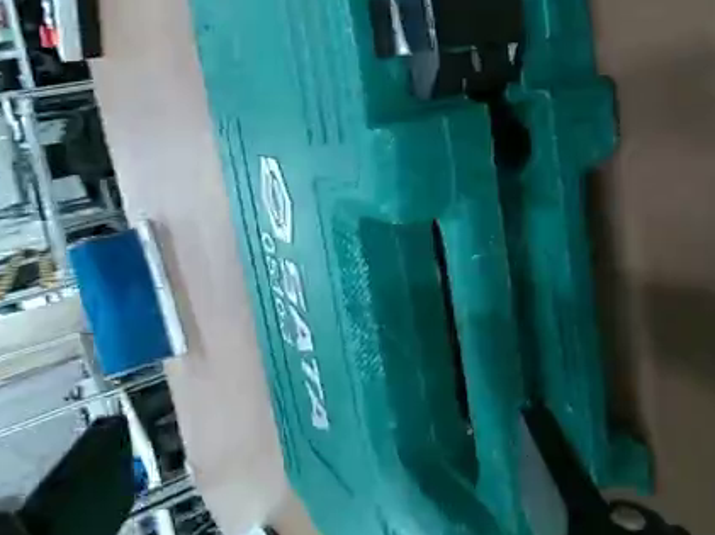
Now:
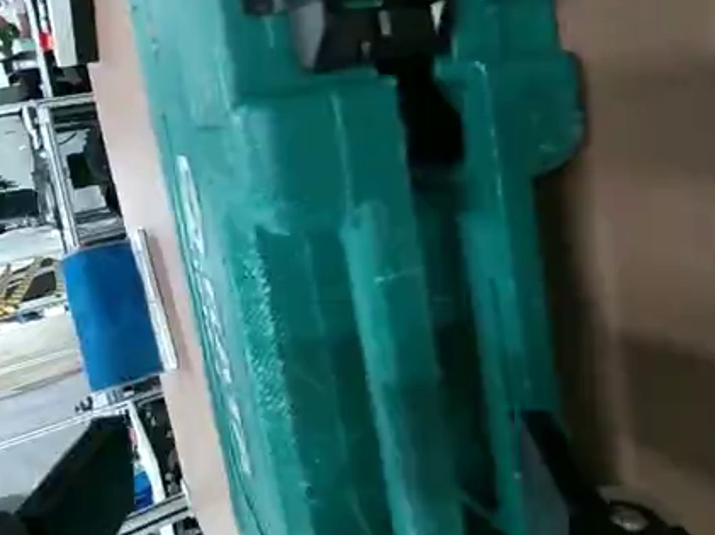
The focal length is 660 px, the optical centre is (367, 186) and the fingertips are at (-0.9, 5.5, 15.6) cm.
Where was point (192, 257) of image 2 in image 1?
[264, 244]
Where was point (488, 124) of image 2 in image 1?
[551, 137]
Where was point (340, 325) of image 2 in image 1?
[424, 294]
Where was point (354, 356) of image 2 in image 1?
[442, 318]
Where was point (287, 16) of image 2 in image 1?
[407, 58]
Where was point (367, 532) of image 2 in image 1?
[445, 456]
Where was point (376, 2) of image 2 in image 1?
[471, 47]
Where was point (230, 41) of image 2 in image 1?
[363, 77]
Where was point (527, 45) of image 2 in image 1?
[575, 71]
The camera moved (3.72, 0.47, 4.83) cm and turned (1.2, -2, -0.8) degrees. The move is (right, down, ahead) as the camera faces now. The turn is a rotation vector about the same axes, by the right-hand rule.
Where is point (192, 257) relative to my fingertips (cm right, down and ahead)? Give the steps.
Match in image 1: (264, 244)
Lens distortion: small
Corrected for the turn = (264, 244) rotated by (-1.2, 2, 0.8) degrees = (286, 256)
Parallax in x = 286 - 192 = 94 px
Pixels from centre = 286 - 367 = -81 px
Depth = (focal length × move right - pixels from centre × move ahead) / parallax = (660 × 3.72 - (-81) × 4.83) / 94 = (2455.2 - (-391.23)) / 94 = 2846.43 / 94 = 30.3 cm
Right of the camera = (x - centre x) × depth / focal length = (192 - 367) × 30.3 / 660 = -8.0 cm
Down from the camera = (y - centre y) × depth / focal length = (257 - 186) × 30.3 / 660 = 3.3 cm
From the fingertips = (right, down, depth) - fingertips = (-8.0, 3.3, 30.3) - (-0.9, 5.5, 15.6) = (-7.1, -2.2, 14.7) cm
Would closing now pinch that exact spot? no
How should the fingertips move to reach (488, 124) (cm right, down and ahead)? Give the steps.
Match in image 1: (551, 137)
Lens distortion: small
Corrected for the turn = (551, 137) rotated by (-1.2, 2, 0.8) degrees = (576, 153)
Parallax in x = 576 - 488 = 88 px
Pixels from centre = 576 - 367 = 209 px
Depth = (focal length × move right - pixels from centre × move ahead) / parallax = (660 × 3.72 - 209 × 4.83) / 88 = (2455.2 - 1009.47) / 88 = 1445.73 / 88 = 16.4 cm
Right of the camera = (x - centre x) × depth / focal length = (488 - 367) × 16.4 / 660 = 3.0 cm
Down from the camera = (y - centre y) × depth / focal length = (124 - 186) × 16.4 / 660 = -1.5 cm
From the fingertips = (right, down, depth) - fingertips = (3.0, -1.5, 16.4) - (-0.9, 5.5, 15.6) = (3.9, -7.0, 0.8) cm
Would closing now pinch that exact spot? no
